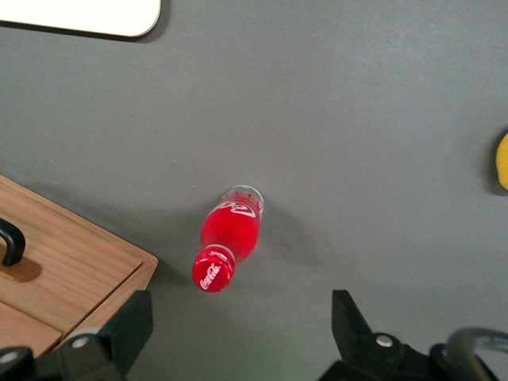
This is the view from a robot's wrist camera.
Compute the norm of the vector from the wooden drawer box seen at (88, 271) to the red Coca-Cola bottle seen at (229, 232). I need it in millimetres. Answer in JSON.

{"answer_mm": 167}

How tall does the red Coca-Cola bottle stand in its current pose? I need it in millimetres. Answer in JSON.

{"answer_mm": 191}

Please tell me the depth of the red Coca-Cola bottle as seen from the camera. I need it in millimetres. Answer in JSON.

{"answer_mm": 256}

